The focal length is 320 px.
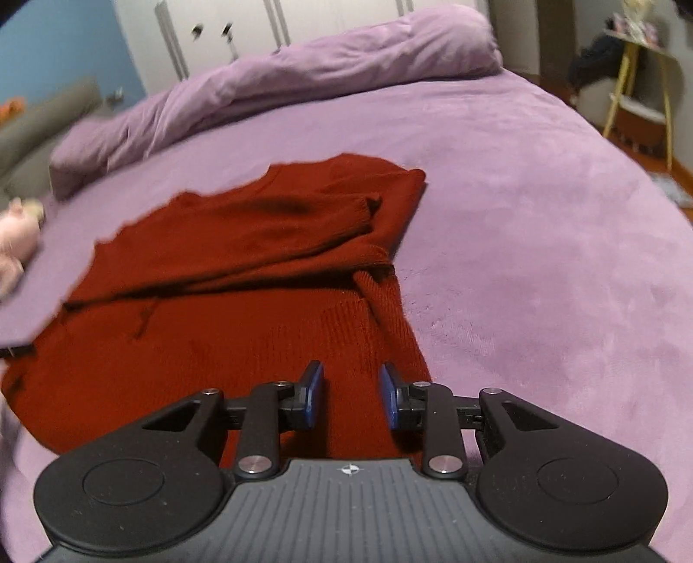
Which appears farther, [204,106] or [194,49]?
[194,49]

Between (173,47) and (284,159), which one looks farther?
(173,47)

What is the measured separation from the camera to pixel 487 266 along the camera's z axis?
0.206 m

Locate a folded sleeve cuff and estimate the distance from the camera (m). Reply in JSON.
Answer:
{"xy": [368, 208], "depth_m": 0.249}

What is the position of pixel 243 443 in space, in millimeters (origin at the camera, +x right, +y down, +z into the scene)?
(-24, 34, 64)

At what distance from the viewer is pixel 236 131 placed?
25.42 inches

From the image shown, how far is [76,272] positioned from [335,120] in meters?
0.519

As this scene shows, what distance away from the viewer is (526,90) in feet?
1.585

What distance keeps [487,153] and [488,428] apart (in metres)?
0.333

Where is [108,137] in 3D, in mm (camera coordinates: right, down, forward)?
(-814, -525, 766)

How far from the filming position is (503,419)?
0.230ft

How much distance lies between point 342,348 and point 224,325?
0.331 ft

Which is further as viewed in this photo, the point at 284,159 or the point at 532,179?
the point at 284,159

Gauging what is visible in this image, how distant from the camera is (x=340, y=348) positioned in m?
0.165

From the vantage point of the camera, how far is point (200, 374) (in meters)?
0.169

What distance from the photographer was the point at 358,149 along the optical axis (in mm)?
389

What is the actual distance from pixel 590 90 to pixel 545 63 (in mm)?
1510

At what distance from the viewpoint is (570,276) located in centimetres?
18.0

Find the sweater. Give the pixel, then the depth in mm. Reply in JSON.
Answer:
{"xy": [243, 269], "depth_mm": 246}
